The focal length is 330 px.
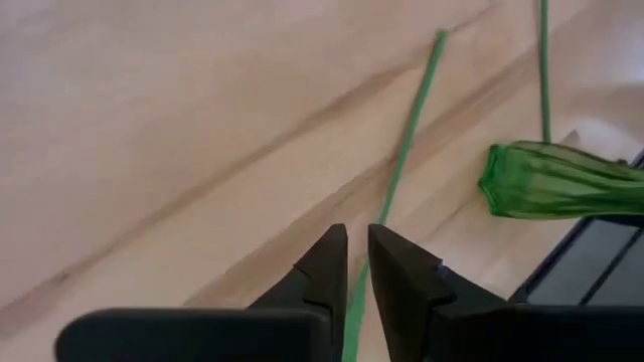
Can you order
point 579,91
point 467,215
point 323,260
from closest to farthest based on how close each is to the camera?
point 323,260, point 467,215, point 579,91

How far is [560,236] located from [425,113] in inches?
8.68

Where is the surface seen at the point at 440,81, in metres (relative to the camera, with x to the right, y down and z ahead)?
(0.082, -0.072, 0.230)

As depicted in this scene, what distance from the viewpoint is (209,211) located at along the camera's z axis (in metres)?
0.171

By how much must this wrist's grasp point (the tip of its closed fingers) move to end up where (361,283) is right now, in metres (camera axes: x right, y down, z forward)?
(0.015, 0.048, 0.111)

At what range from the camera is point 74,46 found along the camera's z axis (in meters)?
0.137

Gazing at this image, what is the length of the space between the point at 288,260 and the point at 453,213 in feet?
0.446

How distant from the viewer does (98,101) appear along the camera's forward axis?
0.144m

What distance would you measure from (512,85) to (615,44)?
0.172 meters

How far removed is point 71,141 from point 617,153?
1.616 ft

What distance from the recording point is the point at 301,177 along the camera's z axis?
19.1cm

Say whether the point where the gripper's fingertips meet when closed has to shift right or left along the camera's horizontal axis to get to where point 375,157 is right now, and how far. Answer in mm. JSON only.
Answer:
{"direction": "right", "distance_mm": 23}

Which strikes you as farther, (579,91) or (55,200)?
(579,91)

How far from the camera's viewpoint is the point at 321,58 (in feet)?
0.617

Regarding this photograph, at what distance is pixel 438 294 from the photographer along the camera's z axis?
6.0 centimetres

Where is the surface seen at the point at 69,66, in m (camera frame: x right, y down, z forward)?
(-0.109, -0.050, 0.138)

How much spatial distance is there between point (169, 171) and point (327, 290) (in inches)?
4.97

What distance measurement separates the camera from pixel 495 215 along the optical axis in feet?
0.849

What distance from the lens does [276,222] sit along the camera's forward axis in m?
0.188

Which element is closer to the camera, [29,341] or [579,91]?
[29,341]

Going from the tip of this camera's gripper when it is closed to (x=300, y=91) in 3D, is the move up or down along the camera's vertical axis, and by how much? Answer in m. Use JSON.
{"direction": "up", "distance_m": 0.072}

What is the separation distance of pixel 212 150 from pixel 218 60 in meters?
0.045

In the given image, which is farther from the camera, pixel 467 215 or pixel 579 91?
pixel 579 91

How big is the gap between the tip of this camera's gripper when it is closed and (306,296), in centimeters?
5.1

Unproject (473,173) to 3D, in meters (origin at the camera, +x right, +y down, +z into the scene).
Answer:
(0.117, -0.009, 0.257)

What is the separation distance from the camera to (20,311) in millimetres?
141

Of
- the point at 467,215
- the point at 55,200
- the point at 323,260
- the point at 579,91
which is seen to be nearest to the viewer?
the point at 323,260
